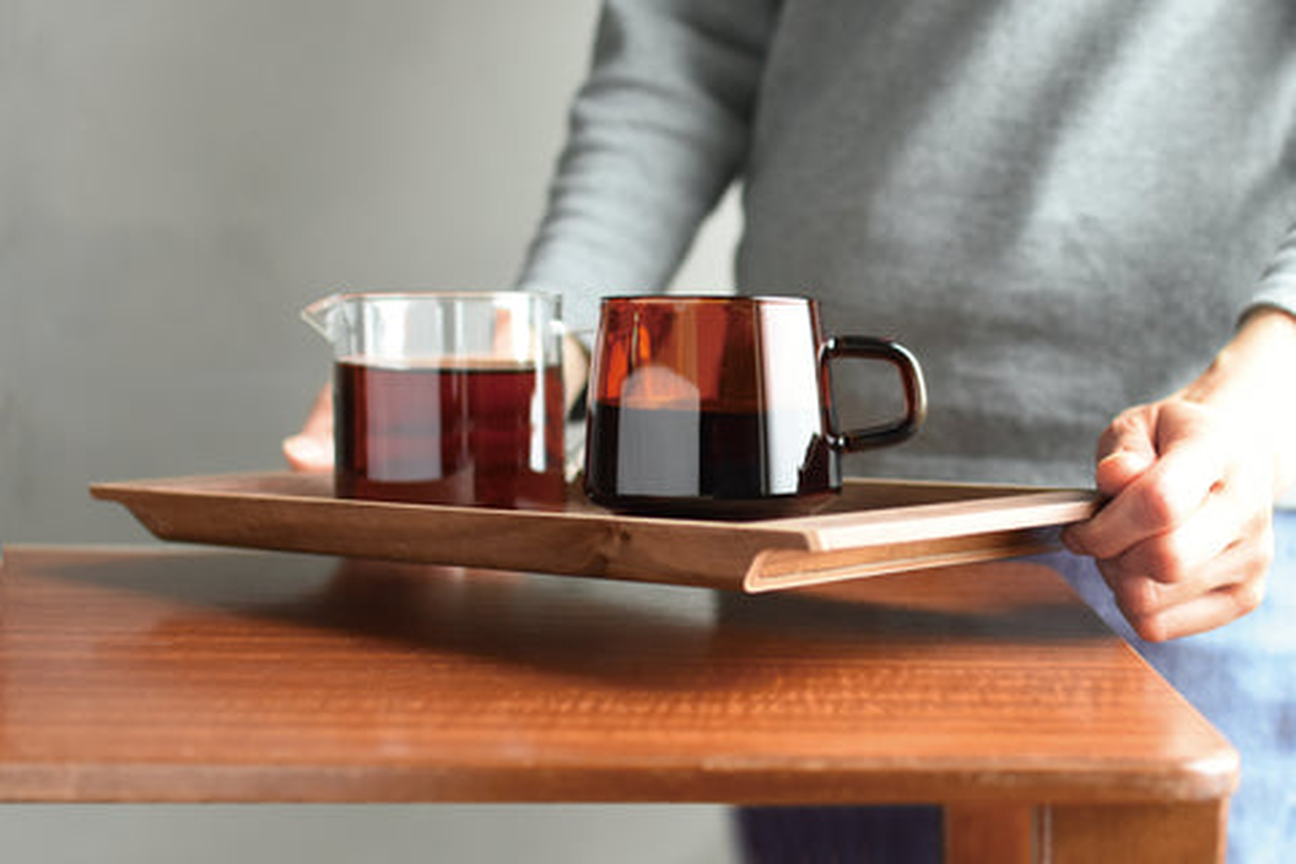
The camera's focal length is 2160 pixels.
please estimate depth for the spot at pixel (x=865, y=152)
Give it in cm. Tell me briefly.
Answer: 109.1 cm or so.
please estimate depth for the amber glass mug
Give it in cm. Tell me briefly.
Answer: 74.7 cm or so.
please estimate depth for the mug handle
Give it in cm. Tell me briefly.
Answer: 79.0 cm or so.
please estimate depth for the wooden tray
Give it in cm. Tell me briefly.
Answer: 70.5 cm or so.
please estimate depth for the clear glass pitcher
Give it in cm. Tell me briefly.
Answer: 81.6 cm or so.
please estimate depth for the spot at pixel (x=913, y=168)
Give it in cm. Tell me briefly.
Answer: 106.5 cm or so.
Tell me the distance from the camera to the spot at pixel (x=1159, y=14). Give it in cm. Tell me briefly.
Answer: Looks like 101.6 cm.
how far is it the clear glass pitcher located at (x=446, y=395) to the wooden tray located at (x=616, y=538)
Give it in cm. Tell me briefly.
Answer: Roughly 13.8 cm.
